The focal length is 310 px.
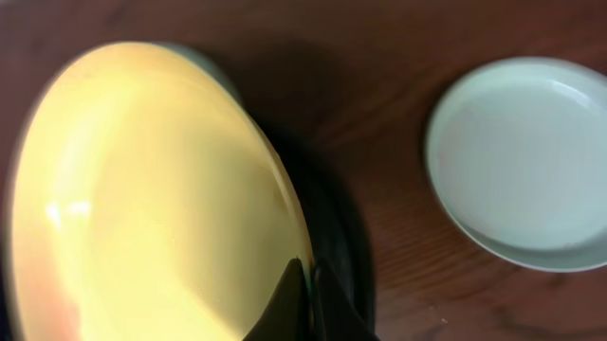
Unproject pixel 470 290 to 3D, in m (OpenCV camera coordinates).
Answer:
(0.145, 0.104, 0.261)

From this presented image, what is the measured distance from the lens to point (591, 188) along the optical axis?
0.880ft

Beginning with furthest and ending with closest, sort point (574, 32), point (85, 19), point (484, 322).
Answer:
point (85, 19) → point (574, 32) → point (484, 322)

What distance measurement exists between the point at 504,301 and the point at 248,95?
0.31m

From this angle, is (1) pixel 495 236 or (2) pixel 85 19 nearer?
(1) pixel 495 236

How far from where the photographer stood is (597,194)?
10.50 inches

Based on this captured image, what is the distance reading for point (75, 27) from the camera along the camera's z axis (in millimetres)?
380

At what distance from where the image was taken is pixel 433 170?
0.935ft

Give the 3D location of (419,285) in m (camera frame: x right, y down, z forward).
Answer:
(0.103, 0.101, 0.266)

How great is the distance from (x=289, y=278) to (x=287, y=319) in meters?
0.02

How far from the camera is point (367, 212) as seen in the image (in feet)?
0.94

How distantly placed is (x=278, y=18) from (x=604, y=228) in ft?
1.22

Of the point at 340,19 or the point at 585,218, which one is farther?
the point at 340,19

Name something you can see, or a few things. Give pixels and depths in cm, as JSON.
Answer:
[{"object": "clean mint plate", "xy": [522, 162], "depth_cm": 28.0}]

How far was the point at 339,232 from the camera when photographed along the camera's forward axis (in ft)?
0.91

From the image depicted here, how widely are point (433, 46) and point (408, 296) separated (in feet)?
0.82

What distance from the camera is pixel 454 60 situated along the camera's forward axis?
0.32 m

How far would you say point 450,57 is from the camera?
31.6cm
